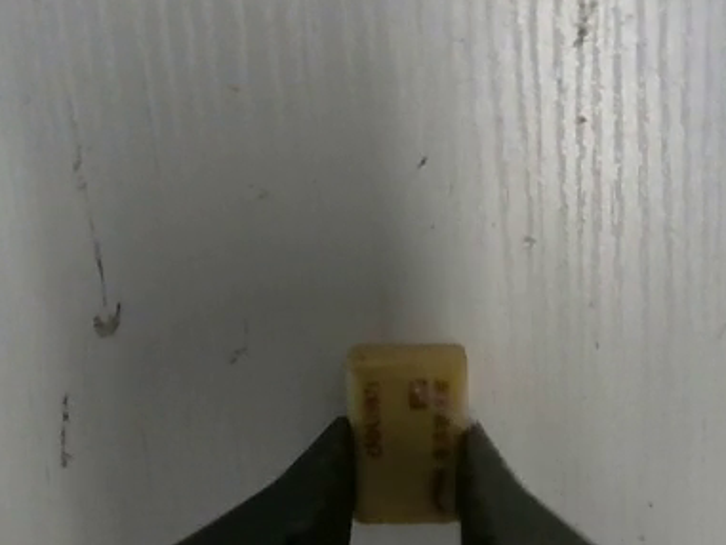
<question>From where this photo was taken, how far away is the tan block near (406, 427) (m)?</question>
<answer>0.133 metres.</answer>
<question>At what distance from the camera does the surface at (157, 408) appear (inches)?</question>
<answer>5.9 inches.</answer>
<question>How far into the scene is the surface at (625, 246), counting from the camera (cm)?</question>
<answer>13.7 centimetres.</answer>
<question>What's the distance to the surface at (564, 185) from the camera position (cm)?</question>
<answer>13.6 centimetres.</answer>
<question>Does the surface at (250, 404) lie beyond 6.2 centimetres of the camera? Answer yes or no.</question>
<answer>Yes.</answer>
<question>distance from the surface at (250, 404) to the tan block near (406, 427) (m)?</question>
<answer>0.034 metres.</answer>
